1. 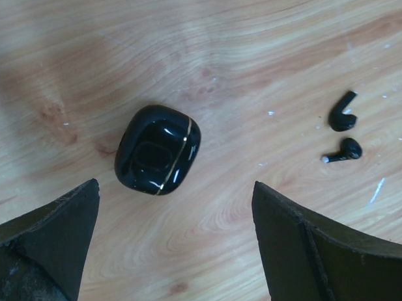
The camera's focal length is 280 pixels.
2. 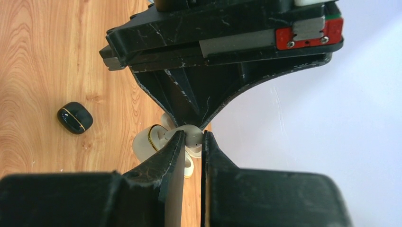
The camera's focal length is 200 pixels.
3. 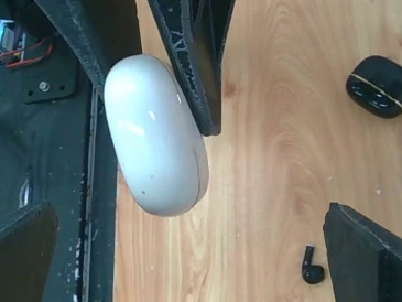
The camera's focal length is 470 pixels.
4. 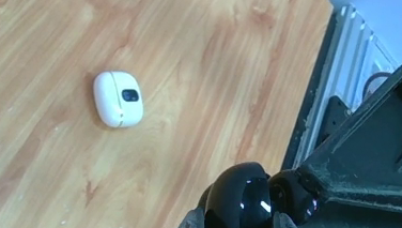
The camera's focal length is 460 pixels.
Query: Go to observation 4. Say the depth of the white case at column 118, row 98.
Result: 44.5cm
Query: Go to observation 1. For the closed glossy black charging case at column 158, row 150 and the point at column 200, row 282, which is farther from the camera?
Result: the point at column 200, row 282
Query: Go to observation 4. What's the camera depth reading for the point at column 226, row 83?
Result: 57.4cm
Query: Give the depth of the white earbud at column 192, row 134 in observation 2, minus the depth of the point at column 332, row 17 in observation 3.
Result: -29.2cm
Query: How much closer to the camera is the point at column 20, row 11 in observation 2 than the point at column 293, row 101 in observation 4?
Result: 32.8cm
